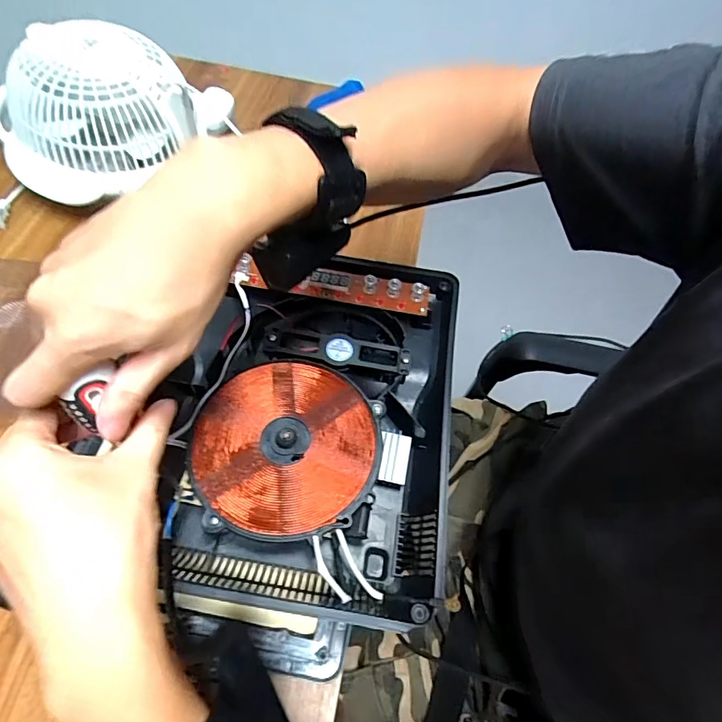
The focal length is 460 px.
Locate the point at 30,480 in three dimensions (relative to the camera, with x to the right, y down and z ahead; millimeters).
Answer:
(-149, 54, 209)

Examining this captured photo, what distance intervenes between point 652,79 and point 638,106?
0.018m

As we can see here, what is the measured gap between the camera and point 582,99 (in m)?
0.292

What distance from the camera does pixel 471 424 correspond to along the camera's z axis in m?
0.630

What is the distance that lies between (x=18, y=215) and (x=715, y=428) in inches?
29.13

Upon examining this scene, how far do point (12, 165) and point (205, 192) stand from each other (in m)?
0.516

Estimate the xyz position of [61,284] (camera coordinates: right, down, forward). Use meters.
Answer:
(-0.137, -0.035, 0.213)

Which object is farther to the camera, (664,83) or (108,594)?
(664,83)

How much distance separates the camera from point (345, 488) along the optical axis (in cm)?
37.5

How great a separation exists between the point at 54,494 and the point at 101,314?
8.4cm

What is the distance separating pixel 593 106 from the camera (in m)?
0.287

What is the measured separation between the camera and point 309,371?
16.81 inches

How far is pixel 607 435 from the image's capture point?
1.088 ft

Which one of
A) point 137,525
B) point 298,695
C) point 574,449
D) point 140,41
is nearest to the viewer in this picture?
point 137,525

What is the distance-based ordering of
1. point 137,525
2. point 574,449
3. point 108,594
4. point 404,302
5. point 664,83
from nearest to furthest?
point 108,594 < point 137,525 < point 664,83 < point 574,449 < point 404,302

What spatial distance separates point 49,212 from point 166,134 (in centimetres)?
17.9

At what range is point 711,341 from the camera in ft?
0.845

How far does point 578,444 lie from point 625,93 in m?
0.250

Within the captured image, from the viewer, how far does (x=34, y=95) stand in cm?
51.6

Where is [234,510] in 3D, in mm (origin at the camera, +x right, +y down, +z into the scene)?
(-98, 116, 359)

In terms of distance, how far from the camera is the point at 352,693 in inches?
18.63

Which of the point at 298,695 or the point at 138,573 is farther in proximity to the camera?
the point at 298,695

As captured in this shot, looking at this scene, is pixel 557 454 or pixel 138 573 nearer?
pixel 138 573
